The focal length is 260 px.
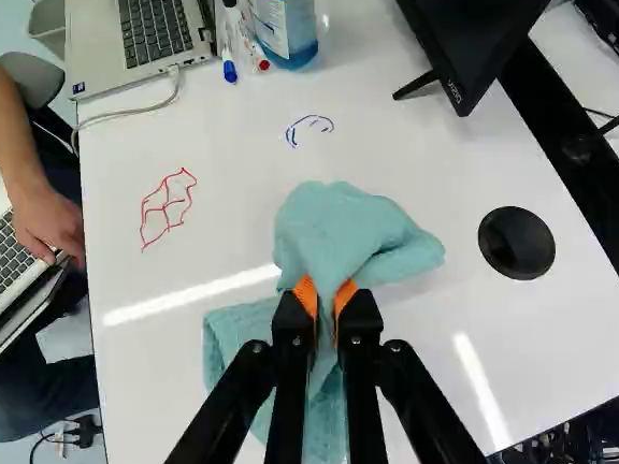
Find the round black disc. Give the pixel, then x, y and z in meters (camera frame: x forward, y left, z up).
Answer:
(516,244), at (0.290, -0.245, -0.015)

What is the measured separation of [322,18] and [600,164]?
1.509 feet

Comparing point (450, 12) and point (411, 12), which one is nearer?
point (450, 12)

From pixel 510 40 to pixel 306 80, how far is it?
0.832 feet

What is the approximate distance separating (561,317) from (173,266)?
0.45 m

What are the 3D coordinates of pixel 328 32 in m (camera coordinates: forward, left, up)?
(0.406, -0.030, 0.313)

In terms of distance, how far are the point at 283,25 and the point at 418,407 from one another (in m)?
0.40

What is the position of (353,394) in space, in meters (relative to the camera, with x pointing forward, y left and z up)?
(0.099, -0.017, -0.065)

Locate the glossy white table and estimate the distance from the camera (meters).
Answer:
(438, 341), 0.267 meters

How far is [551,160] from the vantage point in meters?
0.33

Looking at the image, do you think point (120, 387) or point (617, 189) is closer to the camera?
point (120, 387)

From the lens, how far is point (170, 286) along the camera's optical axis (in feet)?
1.01

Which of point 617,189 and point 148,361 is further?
point 617,189

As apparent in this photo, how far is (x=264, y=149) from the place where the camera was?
0.35 m

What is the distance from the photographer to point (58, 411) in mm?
565

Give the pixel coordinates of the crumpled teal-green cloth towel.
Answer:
(345, 226)

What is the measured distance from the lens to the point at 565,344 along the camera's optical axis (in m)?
0.26

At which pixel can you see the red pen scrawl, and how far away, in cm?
(164, 206), 34.0 cm

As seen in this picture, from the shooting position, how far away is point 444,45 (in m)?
0.29

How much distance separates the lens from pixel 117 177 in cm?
35.7

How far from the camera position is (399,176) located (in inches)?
12.89
